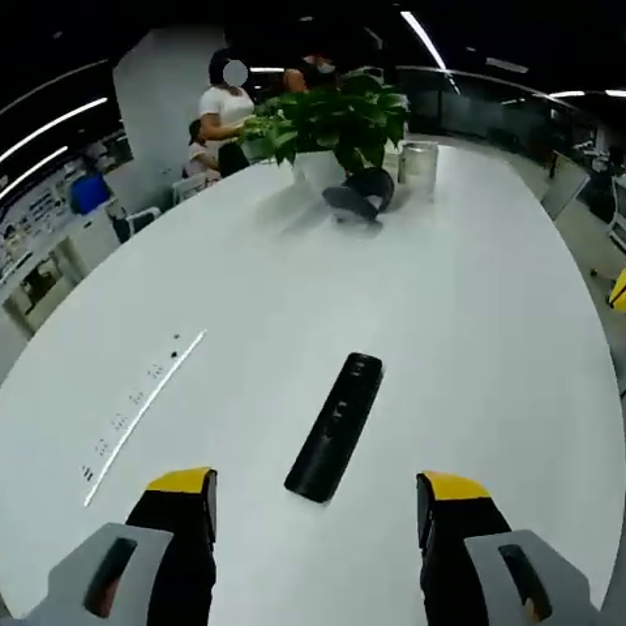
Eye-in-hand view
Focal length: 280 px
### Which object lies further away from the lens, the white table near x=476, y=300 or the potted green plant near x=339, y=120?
I think the potted green plant.

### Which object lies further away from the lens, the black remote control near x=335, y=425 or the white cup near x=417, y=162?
I think the white cup.

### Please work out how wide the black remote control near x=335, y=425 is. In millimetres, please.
I'd estimate 43 mm.

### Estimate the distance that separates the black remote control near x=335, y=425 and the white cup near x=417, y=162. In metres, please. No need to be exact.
They're about 0.61 m apart.

